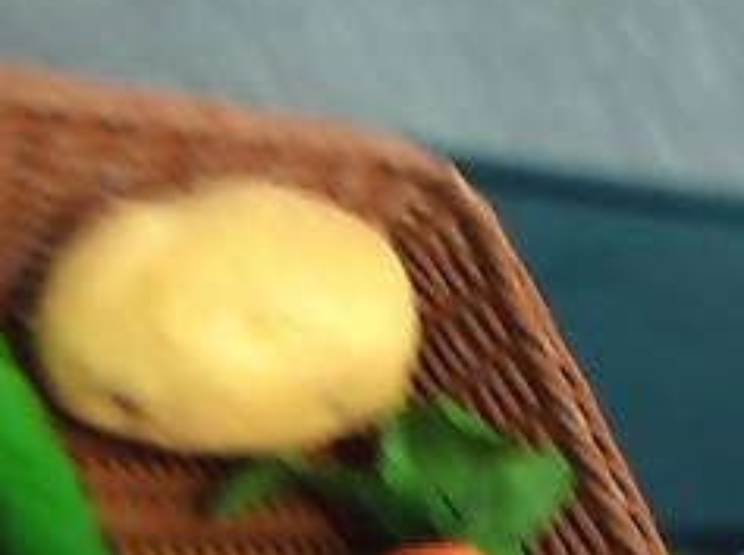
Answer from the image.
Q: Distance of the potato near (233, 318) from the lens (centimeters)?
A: roughly 30.8 centimeters
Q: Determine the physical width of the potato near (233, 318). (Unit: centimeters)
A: roughly 6.3 centimeters
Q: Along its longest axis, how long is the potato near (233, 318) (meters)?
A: roughly 0.088 meters
